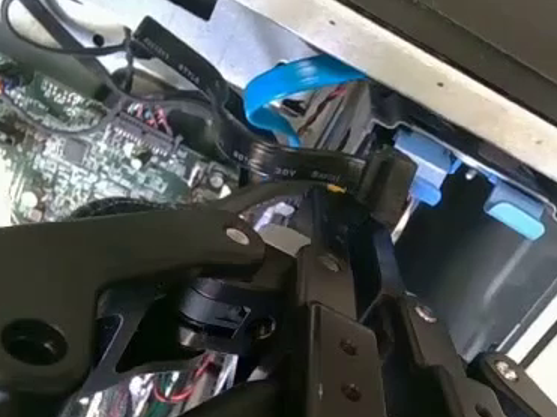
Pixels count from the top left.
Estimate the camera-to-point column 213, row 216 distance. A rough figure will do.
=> 0.11 m
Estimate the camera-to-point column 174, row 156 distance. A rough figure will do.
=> 0.31 m
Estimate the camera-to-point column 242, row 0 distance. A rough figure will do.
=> 0.14 m
